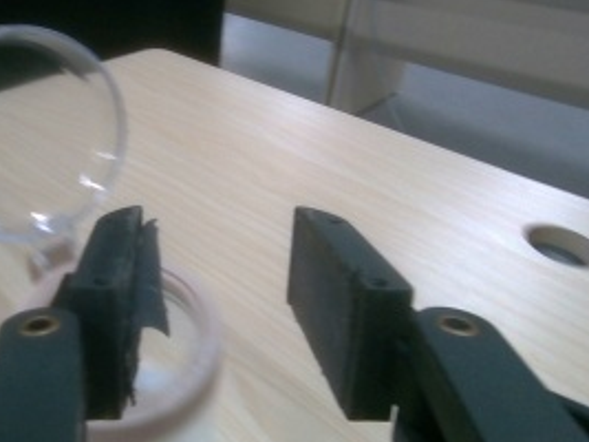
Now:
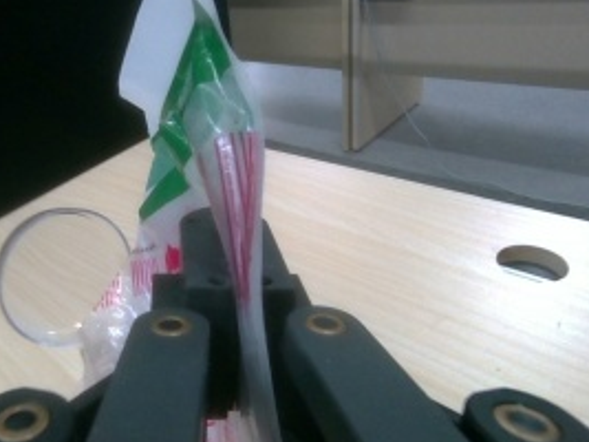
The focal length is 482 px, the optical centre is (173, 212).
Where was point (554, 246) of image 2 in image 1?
[584, 231]
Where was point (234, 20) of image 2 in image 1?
out of view
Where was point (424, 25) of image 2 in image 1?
[425, 8]
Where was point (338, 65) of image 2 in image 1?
[329, 35]
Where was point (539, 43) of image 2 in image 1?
[532, 47]
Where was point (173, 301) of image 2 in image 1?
on the gripper
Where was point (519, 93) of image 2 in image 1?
[492, 101]
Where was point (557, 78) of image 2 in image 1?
[540, 86]
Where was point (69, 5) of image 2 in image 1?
out of view
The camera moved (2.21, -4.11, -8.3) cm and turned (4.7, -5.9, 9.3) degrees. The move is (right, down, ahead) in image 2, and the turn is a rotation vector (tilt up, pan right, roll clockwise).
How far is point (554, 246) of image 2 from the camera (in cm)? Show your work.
In image 1: (584, 231)
Lens distortion: small
Corrected for the turn = (584, 231) rotated by (-4.7, 5.9, -9.3) degrees = (679, 197)
Shift in x = 679 − 554 = 125 px
Pixels from centre = 679 − 173 = 506 px
Depth = (focal length × move right − pixels from centre × move ahead) / shift = (482 × 2.21 − 506 × (-8.3)) / 125 = (1065.22 − (-4199.8)) / 125 = 5265.02 / 125 = 42.1 cm
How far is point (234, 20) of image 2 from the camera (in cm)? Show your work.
In image 1: out of view, so can't triangulate
Depth by eye ≈ 194.2 cm
